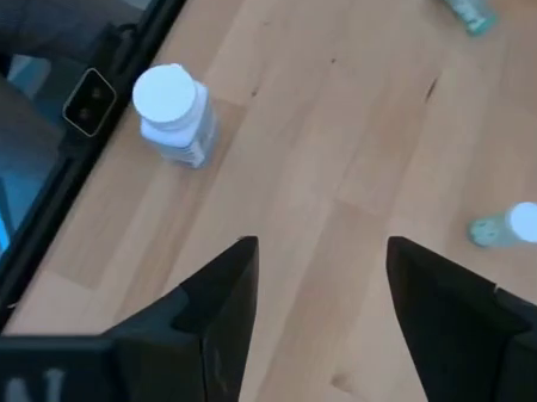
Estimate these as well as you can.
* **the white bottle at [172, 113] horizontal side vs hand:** left
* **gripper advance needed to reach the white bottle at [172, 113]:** 14.3 cm
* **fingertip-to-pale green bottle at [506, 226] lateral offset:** 13.5 cm to the right
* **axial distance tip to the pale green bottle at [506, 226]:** 13.2 cm
